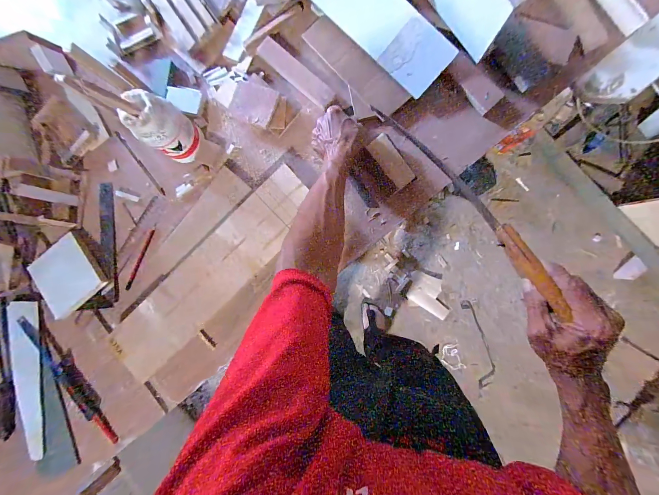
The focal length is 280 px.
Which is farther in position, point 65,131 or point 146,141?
point 65,131

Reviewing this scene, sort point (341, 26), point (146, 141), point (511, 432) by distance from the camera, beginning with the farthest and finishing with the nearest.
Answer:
point (511, 432) → point (341, 26) → point (146, 141)

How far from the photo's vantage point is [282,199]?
1.664 feet

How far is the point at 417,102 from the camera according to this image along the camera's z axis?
0.515 m

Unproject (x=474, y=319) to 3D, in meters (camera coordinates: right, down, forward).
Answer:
(0.635, 0.314, 1.230)

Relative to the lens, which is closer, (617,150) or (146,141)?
(146,141)

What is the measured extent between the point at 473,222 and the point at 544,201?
303mm

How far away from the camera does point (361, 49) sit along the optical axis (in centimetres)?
52.7

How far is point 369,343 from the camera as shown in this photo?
1178mm

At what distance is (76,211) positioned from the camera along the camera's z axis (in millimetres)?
576

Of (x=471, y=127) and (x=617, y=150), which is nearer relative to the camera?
(x=471, y=127)

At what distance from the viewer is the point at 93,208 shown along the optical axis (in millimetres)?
574

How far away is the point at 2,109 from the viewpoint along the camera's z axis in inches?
21.63

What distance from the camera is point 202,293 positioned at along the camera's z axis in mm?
518

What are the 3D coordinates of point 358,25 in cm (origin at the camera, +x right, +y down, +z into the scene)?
(5.4, -40.9, 52.0)

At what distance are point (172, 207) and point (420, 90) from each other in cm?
51.5

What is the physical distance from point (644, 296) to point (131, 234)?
1.901 metres

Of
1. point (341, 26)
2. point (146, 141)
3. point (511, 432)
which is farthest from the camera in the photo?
point (511, 432)

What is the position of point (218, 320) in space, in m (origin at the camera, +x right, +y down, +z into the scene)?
(-0.209, 0.137, 0.531)

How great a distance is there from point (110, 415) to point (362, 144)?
0.709 meters

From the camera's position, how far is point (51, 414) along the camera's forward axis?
0.572 meters

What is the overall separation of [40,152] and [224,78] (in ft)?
1.289

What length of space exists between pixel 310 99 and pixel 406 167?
22.3cm
